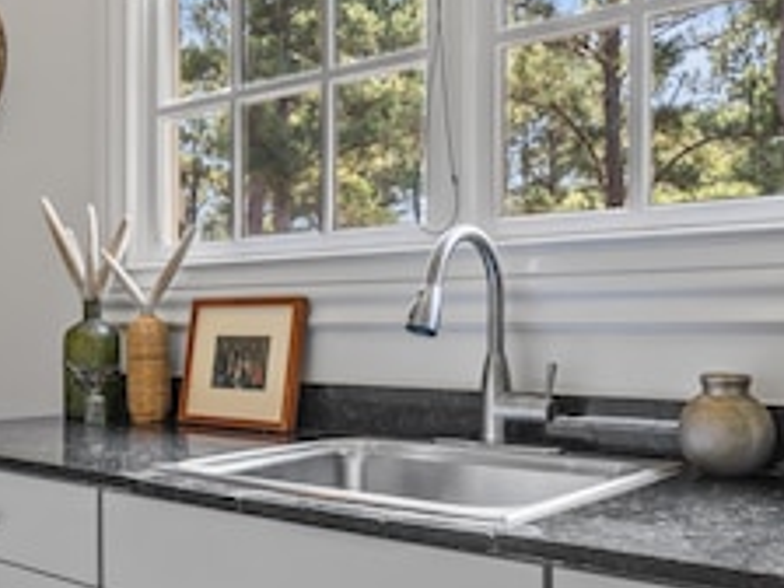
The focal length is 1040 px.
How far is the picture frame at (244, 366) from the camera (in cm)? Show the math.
Edge pixels: (243, 296), (243, 432)
Actual size ≈ 28.4 cm
Apparent size = 432 - 296 = 136 px
Depth = focal length * actual size / apparent size = 1040 * 28.4 / 136 = 217.2 cm
